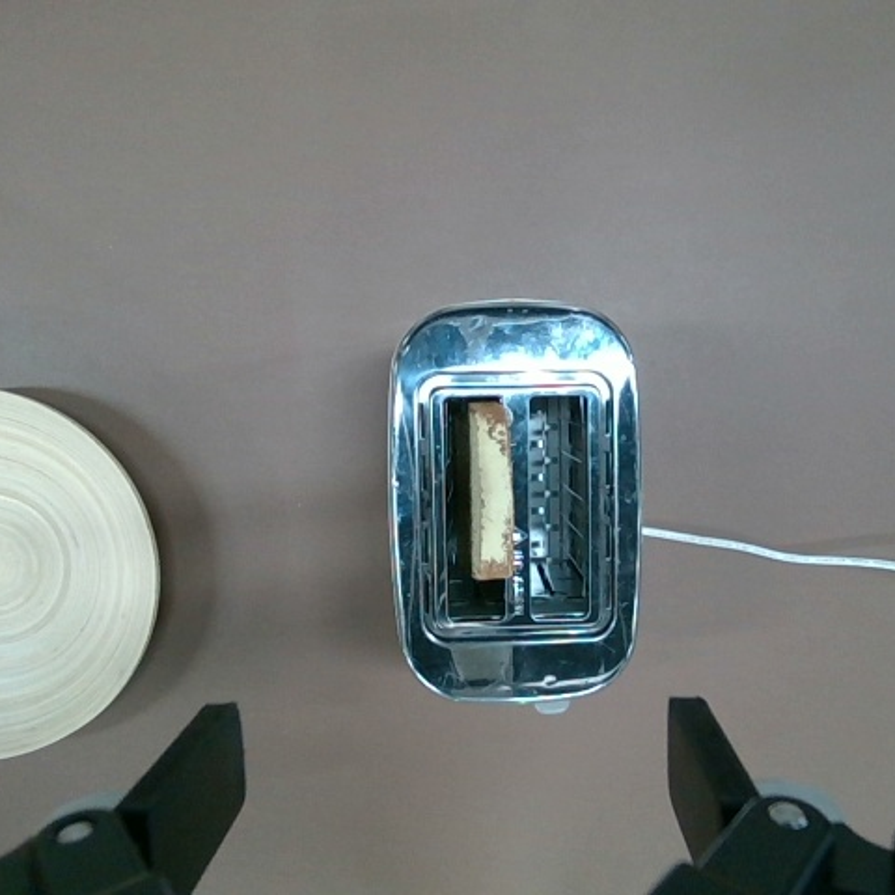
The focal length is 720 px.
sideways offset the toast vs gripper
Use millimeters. right 6 mm
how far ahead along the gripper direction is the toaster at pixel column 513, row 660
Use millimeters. 279 mm
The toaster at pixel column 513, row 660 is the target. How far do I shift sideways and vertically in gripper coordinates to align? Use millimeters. right 19 mm; down 106 mm
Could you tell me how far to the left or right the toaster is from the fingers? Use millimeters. right 19 mm
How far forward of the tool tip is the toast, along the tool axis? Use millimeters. 291 mm
